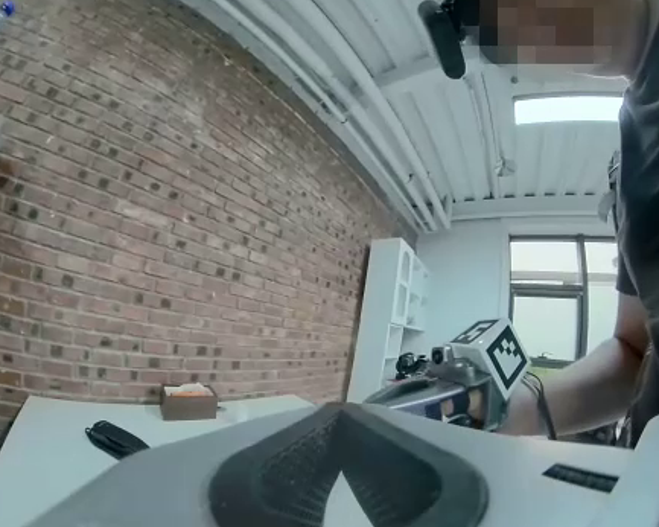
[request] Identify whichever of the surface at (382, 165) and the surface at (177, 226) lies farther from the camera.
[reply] surface at (382, 165)
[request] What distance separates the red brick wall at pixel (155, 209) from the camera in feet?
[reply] 2.4
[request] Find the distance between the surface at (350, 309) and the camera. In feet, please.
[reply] 5.5
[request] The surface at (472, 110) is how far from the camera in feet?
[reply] 5.0
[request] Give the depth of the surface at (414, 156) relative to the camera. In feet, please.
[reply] 5.5
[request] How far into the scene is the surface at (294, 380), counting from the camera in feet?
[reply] 3.9
